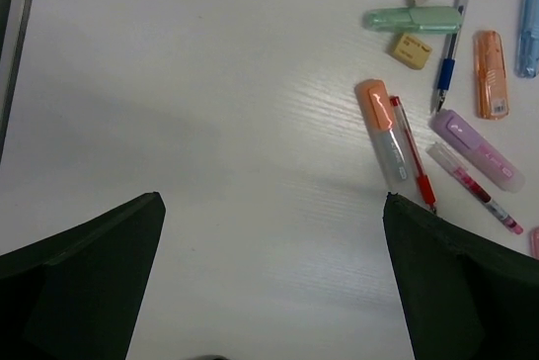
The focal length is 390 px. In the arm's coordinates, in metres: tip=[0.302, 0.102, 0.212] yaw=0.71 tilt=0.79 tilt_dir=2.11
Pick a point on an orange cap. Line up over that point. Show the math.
Orange cap: at (372, 93)
Spot straight below the gripper: (240, 152)
Offset right in the image ≈ 0.117 m
Offset up in the image ≈ 0.051 m
Image right, in the arm's axes = (cos(yaw), sin(yaw)) = (cos(0.71), sin(0.71)) = (0.758, 0.652)
Image up, in the arm's axes = (-sin(yaw), cos(yaw)) = (-0.652, 0.758)
Move = offset right · image right + offset up · image up = 0.117 · (0.758, 0.652) + 0.051 · (-0.652, 0.758) = (0.055, 0.115) m
Goal = tip + move = (0.302, 0.102) + (0.055, 0.115) = (0.357, 0.217) m
Length of the move = √(0.055² + 0.115²) = 0.127 m
Lined up before moving (within 0.02 m)? 0.127 ≥ 0.02, so no
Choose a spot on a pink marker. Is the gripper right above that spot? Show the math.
Pink marker: at (444, 157)
Spot straight below the gripper: (240, 152)
Offset right in the image ≈ 0.202 m
Offset up in the image ≈ -0.011 m
Image right, in the arm's axes = (cos(yaw), sin(yaw)) = (cos(0.71), sin(0.71)) = (0.758, 0.652)
Image up, in the arm's axes = (-sin(yaw), cos(yaw)) = (-0.652, 0.758)
Move = offset right · image right + offset up · image up = 0.202 · (0.758, 0.652) + (-0.011) · (-0.652, 0.758) = (0.160, 0.123) m
Goal = tip + move = (0.302, 0.102) + (0.160, 0.123) = (0.462, 0.225) m
Length of the move = √(0.160² + 0.123²) = 0.202 m
Lined up (within 0.02 m)? 0.202 ≥ 0.02, so no
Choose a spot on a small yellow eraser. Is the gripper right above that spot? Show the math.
Small yellow eraser: at (412, 49)
Spot straight below the gripper: (240, 152)
Offset right in the image ≈ 0.155 m
Offset up in the image ≈ 0.090 m
Image right, in the arm's axes = (cos(yaw), sin(yaw)) = (cos(0.71), sin(0.71)) = (0.758, 0.652)
Image up, in the arm's axes = (-sin(yaw), cos(yaw)) = (-0.652, 0.758)
Move = offset right · image right + offset up · image up = 0.155 · (0.758, 0.652) + 0.090 · (-0.652, 0.758) = (0.059, 0.169) m
Goal = tip + move = (0.302, 0.102) + (0.059, 0.169) = (0.361, 0.271) m
Length of the move = √(0.059² + 0.169²) = 0.179 m
Lined up (within 0.02 m)? 0.179 ≥ 0.02, so no
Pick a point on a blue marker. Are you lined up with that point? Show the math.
Blue marker: at (444, 79)
Spot straight below the gripper: (240, 152)
Offset right in the image ≈ 0.192 m
Offset up in the image ≈ 0.064 m
Image right, in the arm's axes = (cos(yaw), sin(yaw)) = (cos(0.71), sin(0.71)) = (0.758, 0.652)
Image up, in the arm's axes = (-sin(yaw), cos(yaw)) = (-0.652, 0.758)
Move = offset right · image right + offset up · image up = 0.192 · (0.758, 0.652) + 0.064 · (-0.652, 0.758) = (0.104, 0.174) m
Goal = tip + move = (0.302, 0.102) + (0.104, 0.174) = (0.406, 0.276) m
Length of the move = √(0.104² + 0.174²) = 0.203 m
Lined up (within 0.02 m)? 0.203 ≥ 0.02, so no
